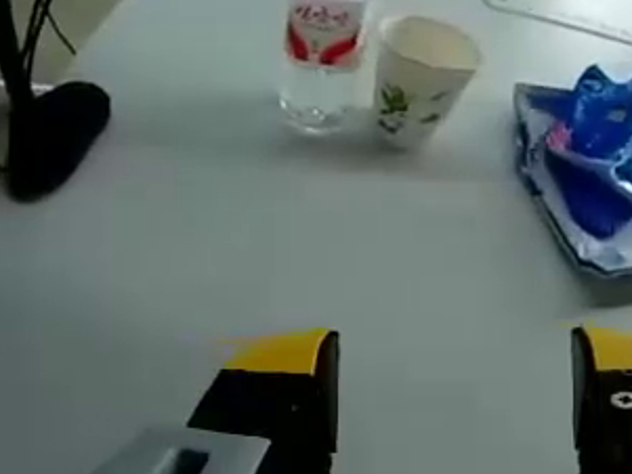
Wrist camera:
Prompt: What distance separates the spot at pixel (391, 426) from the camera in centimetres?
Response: Around 20.7 cm

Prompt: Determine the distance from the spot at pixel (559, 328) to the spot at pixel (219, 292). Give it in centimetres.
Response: Around 19.9 cm

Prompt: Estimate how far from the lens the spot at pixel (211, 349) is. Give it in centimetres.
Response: Around 22.4 cm

